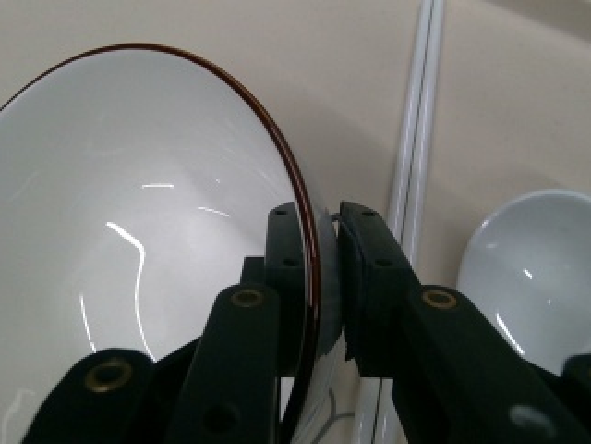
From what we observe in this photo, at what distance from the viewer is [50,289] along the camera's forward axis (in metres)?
0.166

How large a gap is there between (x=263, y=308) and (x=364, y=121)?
0.112m

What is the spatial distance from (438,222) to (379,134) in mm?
41

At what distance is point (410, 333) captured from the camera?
0.067 metres

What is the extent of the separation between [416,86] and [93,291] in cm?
15.8

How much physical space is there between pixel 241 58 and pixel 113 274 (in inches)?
4.39

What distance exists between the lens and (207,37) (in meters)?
0.190

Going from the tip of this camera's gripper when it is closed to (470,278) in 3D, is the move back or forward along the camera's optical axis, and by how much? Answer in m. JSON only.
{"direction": "forward", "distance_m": 0.025}

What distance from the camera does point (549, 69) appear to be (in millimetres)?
146

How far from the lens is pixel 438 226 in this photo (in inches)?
5.65

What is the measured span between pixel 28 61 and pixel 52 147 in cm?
11.3

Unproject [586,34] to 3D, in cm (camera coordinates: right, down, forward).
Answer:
(10.3, -6.6, 14.3)

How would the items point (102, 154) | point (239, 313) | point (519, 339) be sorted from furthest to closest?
point (102, 154)
point (519, 339)
point (239, 313)

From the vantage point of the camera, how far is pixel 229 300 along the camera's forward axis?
7.0 cm

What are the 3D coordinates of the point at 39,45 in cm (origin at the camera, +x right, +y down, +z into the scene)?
(-14.3, -9.8, 21.9)

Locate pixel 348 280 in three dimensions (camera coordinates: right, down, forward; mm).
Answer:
(11, 12, 86)

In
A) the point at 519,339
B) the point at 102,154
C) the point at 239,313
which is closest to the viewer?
the point at 239,313

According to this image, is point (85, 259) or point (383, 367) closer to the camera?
point (383, 367)

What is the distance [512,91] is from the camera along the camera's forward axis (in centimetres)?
14.8

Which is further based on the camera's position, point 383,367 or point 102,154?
point 102,154

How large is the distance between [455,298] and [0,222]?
0.548 ft

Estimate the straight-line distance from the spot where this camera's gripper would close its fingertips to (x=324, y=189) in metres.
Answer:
0.050

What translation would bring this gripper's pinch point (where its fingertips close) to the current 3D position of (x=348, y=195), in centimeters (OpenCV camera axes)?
(1.4, -1.7, 4.2)

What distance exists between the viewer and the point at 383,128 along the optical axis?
6.20 inches

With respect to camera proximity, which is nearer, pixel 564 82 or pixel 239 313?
pixel 239 313

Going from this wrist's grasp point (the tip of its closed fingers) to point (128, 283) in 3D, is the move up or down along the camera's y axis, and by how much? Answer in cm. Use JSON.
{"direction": "down", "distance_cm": 2.0}

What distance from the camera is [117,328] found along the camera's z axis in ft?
0.549
